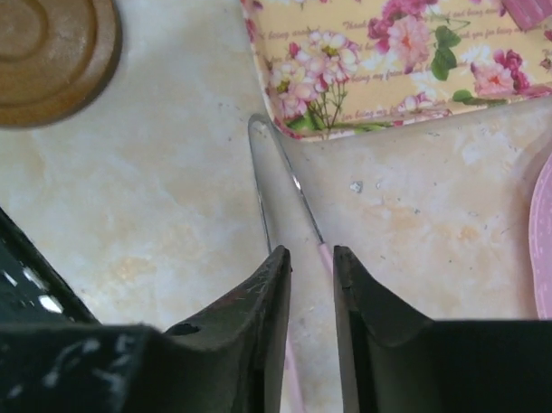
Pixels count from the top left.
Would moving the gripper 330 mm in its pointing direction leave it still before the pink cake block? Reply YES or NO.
NO

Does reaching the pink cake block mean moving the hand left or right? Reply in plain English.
Relative to the gripper, the pink cake block is on the right.

